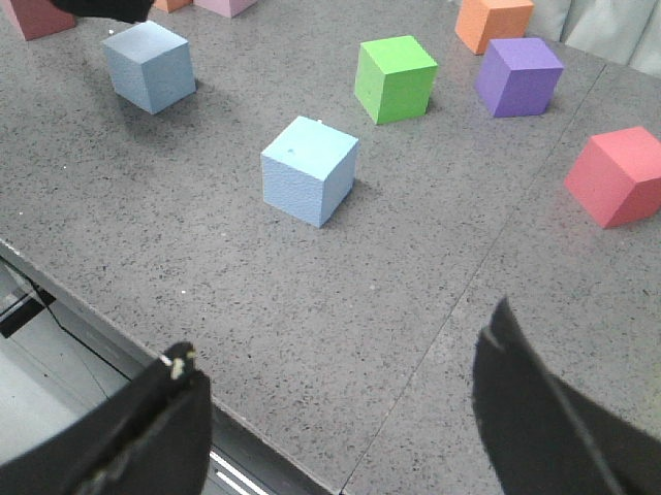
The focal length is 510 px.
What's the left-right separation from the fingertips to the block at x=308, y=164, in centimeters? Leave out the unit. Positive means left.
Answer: +2.1
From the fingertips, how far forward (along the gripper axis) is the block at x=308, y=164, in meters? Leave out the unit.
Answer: 0.304
